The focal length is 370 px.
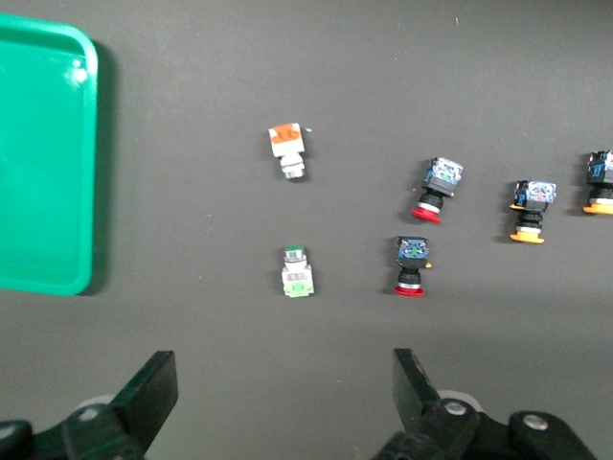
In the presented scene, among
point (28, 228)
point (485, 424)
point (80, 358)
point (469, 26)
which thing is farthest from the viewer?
point (80, 358)

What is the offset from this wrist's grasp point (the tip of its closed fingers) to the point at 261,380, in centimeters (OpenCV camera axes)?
(-5.9, 14.9, 36.9)

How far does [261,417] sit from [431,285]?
0.313 metres

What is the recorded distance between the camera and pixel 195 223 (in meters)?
0.493

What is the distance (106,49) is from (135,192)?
6.97 inches

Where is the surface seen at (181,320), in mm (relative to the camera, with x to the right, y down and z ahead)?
(-179, 121, 517)

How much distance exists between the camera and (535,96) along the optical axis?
46.1 centimetres

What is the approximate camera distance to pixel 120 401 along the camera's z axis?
11.6 centimetres

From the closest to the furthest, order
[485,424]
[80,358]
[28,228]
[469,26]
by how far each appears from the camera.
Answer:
[485,424] < [469,26] < [28,228] < [80,358]

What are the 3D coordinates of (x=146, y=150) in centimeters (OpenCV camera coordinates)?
(-21.0, -10.7, 47.6)

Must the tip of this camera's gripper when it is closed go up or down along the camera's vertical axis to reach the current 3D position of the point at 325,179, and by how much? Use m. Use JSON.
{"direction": "up", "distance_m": 0.133}

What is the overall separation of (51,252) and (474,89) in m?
0.593

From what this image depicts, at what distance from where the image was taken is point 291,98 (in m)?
0.464

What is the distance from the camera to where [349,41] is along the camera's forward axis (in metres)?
0.452

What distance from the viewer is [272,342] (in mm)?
523

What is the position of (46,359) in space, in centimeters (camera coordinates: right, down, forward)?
(-37.8, 18.1, 52.9)

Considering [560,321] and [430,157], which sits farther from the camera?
[560,321]

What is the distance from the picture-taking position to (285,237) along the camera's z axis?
0.496 metres

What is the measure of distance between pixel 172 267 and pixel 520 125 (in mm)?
491

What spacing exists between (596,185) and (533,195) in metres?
0.089

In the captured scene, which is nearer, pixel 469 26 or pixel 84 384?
pixel 469 26

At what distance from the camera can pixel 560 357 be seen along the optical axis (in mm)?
524

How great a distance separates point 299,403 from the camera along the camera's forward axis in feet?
1.770

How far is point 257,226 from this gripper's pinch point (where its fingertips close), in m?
0.343

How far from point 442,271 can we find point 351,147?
20.8 centimetres

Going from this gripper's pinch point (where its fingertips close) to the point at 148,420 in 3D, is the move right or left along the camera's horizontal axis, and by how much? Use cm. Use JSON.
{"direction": "left", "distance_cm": 4.5}

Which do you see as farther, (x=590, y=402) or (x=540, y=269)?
(x=590, y=402)
